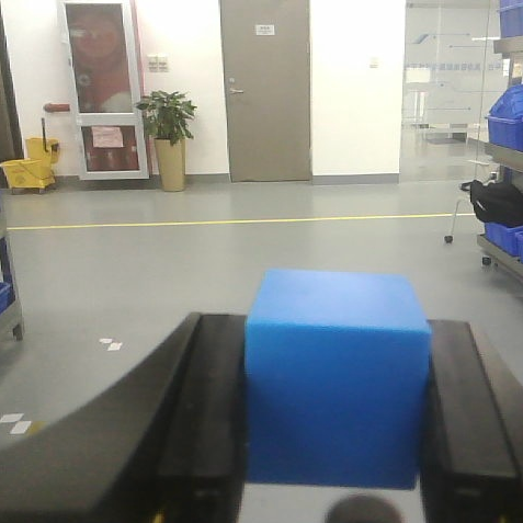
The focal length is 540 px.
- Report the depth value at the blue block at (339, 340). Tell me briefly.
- It's about 92 mm away.
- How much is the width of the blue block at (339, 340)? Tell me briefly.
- Probably around 31 mm.
